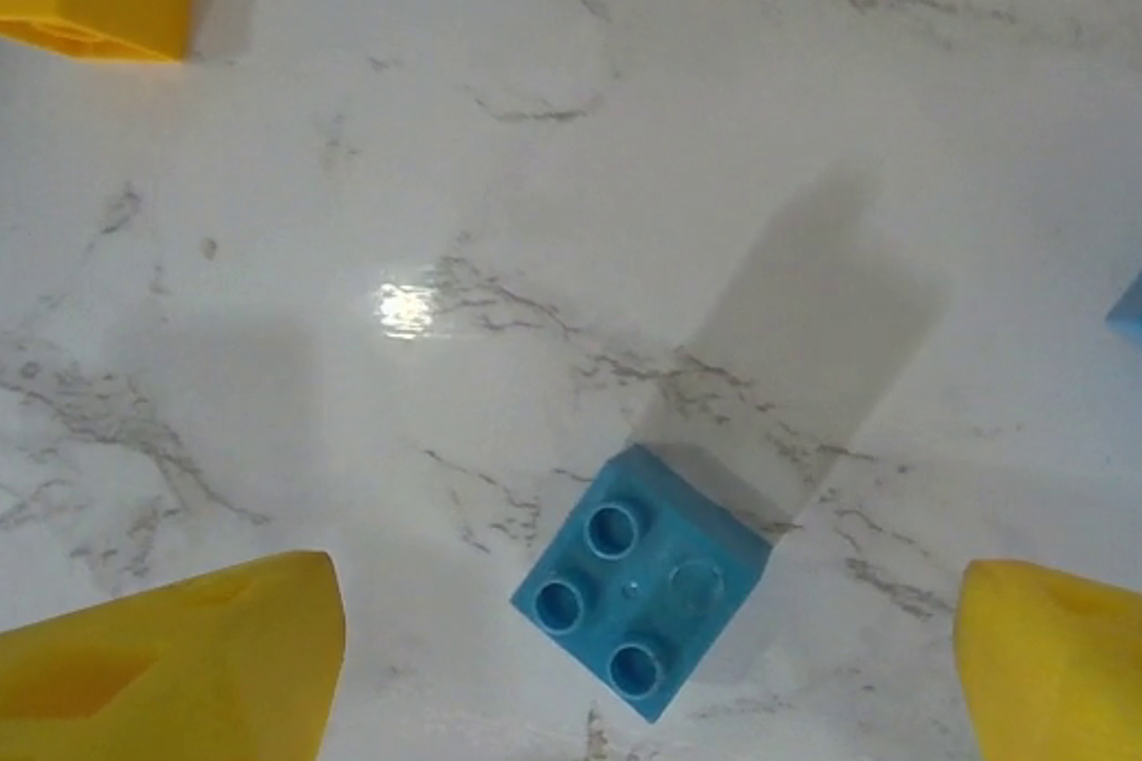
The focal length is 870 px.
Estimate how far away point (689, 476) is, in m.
0.161
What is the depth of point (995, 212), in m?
0.150
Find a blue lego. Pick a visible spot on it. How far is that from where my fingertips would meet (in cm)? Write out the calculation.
Where the fingertips would meet: at (649, 602), depth ~ 9.3 cm
Blue lego: at (652, 568), depth ~ 14.3 cm
Ahead = object depth - fingertip depth = 14.3 - 9.3 = 5.0 cm
Right of the fingertips ~ 0.1 cm
Down from the fingertips ~ 1.3 cm
Total distance = sqrt(ahead**2 + right**2 + down**2) = sqrt(5.0**2 + 0.1**2 + 1.3**2) = 5.2 cm
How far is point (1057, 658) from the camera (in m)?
0.072
